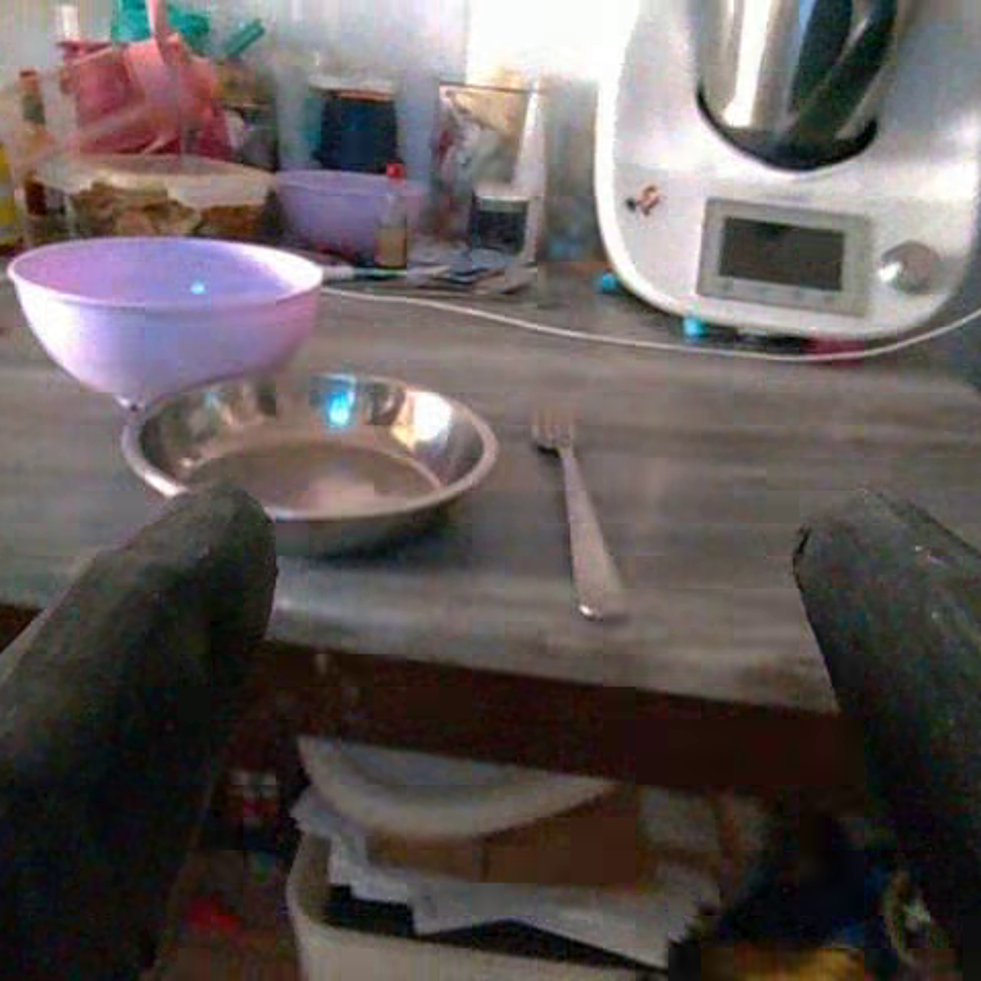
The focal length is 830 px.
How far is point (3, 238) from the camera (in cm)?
63.8
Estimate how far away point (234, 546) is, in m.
0.086
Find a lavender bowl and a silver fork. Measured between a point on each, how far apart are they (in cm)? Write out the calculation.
Lavender bowl: pixel (148, 317), depth ≈ 34.6 cm
Silver fork: pixel (601, 597), depth ≈ 28.0 cm
Difference in the image plane ≈ 21.0 cm
Depth difference = 34.6 - 28.0 = 6.6 cm
Total distance = √(difference in the image plane² + depth difference²) = √(21.0² + 6.6²) = 22.0 cm
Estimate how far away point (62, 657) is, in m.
0.064
